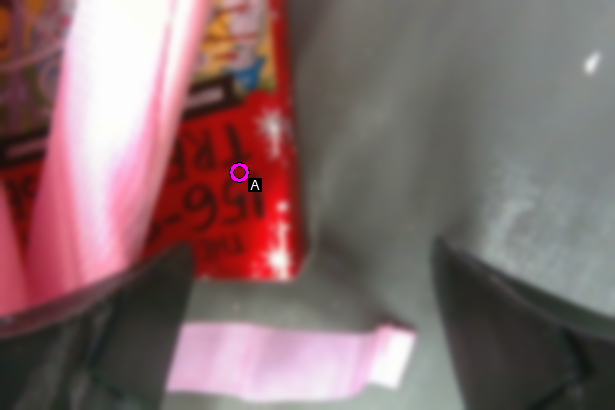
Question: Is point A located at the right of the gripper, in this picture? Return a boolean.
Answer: false

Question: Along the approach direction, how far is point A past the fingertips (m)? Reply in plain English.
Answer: 0.014m.

